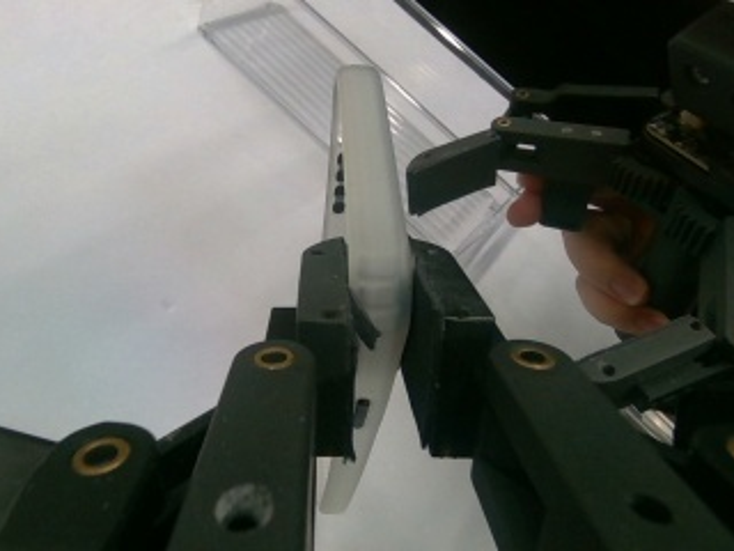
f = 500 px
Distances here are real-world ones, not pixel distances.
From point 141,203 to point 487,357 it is 23 cm.
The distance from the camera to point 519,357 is 8 cm.
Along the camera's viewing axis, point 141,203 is 26 cm out.
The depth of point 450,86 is 46 cm.
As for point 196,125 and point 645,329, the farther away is point 196,125.
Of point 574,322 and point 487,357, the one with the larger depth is point 574,322.
